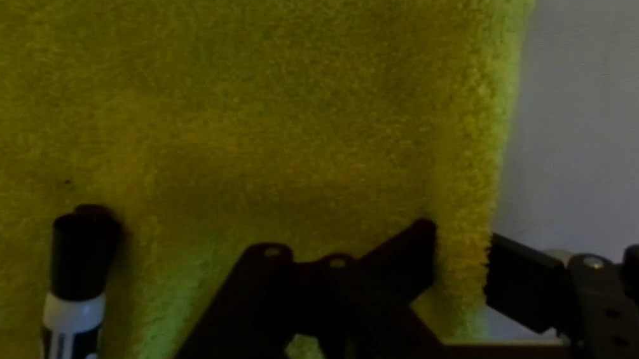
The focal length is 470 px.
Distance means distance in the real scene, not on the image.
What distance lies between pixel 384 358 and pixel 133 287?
4.34 inches

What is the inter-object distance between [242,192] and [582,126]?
113mm

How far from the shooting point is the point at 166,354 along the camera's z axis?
0.563ft

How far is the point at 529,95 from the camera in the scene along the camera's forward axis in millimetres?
144

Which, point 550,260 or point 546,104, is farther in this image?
point 546,104

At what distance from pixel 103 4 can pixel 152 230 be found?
0.237 ft

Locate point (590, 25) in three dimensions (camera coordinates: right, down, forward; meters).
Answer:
(0.083, -0.047, 0.136)

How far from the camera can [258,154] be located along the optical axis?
153 millimetres

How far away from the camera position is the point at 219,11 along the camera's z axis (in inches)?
5.60

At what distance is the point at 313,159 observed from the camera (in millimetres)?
152

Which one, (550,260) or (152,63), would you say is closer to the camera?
(550,260)

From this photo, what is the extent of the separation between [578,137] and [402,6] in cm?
7.1

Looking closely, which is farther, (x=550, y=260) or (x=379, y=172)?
(x=379, y=172)

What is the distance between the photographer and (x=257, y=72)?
0.147 meters

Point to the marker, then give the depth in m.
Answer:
(78, 264), 0.152 m

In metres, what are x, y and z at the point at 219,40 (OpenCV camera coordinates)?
(-0.031, -0.043, 0.145)

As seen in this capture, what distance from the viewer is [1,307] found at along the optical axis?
17.3 cm

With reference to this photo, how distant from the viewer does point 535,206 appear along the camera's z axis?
154 millimetres

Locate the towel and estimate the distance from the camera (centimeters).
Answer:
(248, 98), 15.0 centimeters
